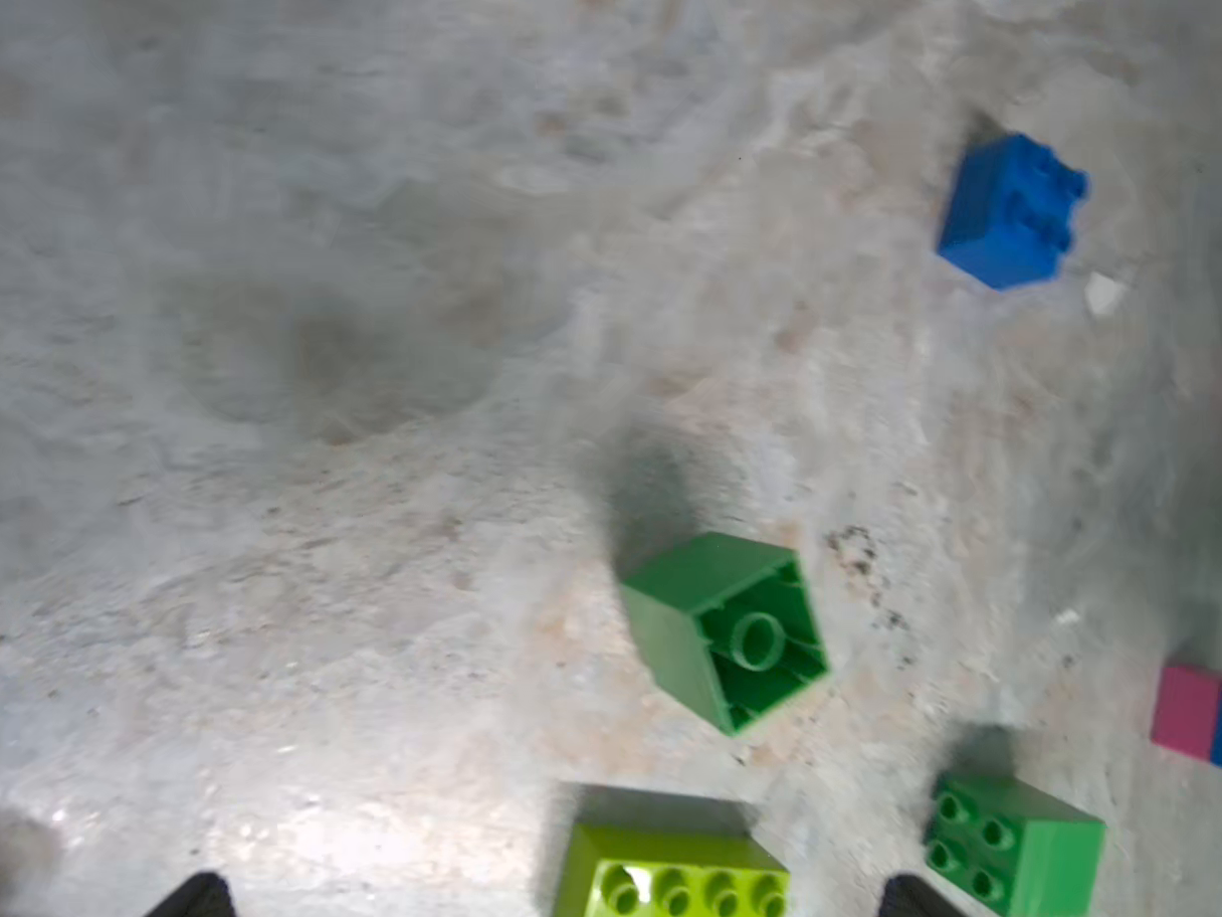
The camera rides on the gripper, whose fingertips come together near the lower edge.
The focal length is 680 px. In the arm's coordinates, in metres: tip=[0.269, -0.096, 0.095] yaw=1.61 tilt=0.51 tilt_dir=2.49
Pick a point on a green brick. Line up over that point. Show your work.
Green brick: pixel (670, 907)
Where the gripper would land: (441, 689)
Error right in the picture ≈ 0.059 m
Error up in the picture ≈ -0.058 m
Picture right, in the arm's axes = (cos(yaw), sin(yaw)) = (cos(1.61), sin(1.61)) = (-0.039, 0.999)
Picture up, in the arm's axes = (-sin(yaw), cos(yaw)) = (-0.999, -0.039)
Move = error right * picture right + error up * picture up = 0.059 * (-0.039, 0.999) + (-0.058) * (-0.999, -0.039) = (0.056, 0.061) m
New position = tip + move = (0.269, -0.096) + (0.056, 0.061) = (0.325, -0.035) m
Length of the move = sqrt(0.056^2 + 0.061^2) = 0.083 m
Lined up to begin with (within 0.02 m)? 0.083 >= 0.02, so no
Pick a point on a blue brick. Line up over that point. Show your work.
Blue brick: pixel (1005, 228)
Where the gripper would land: (441, 689)
Error right in the picture ≈ 0.169 m
Error up in the picture ≈ 0.120 m
Picture right, in the arm's axes = (cos(yaw), sin(yaw)) = (cos(1.61), sin(1.61)) = (-0.039, 0.999)
Picture up, in the arm's axes = (-sin(yaw), cos(yaw)) = (-0.999, -0.039)
Move = error right * picture right + error up * picture up = 0.169 * (-0.039, 0.999) + 0.120 * (-0.999, -0.039) = (-0.126, 0.164) m
New position = tip + move = (0.269, -0.096) + (-0.126, 0.164) = (0.143, 0.068) m
Length of the move = sqrt((-0.126)^2 + 0.164^2) = 0.207 m
Lined up to begin with (within 0.02 m)? 0.207 >= 0.02, so no
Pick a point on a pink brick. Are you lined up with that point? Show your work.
Pink brick: pixel (1193, 689)
Where the gripper would land: (441, 689)
Error right in the picture ≈ 0.296 m
Error up in the picture ≈ -0.031 m
Picture right, in the arm's axes = (cos(yaw), sin(yaw)) = (cos(1.61), sin(1.61)) = (-0.039, 0.999)
Picture up, in the arm's axes = (-sin(yaw), cos(yaw)) = (-0.999, -0.039)
Move = error right * picture right + error up * picture up = 0.296 * (-0.039, 0.999) + (-0.031) * (-0.999, -0.039) = (0.019, 0.297) m
New position = tip + move = (0.269, -0.096) + (0.019, 0.297) = (0.288, 0.201) m
Length of the move = sqrt(0.019^2 + 0.297^2) = 0.298 m
Lined up (within 0.02 m)? 0.298 >= 0.02, so no
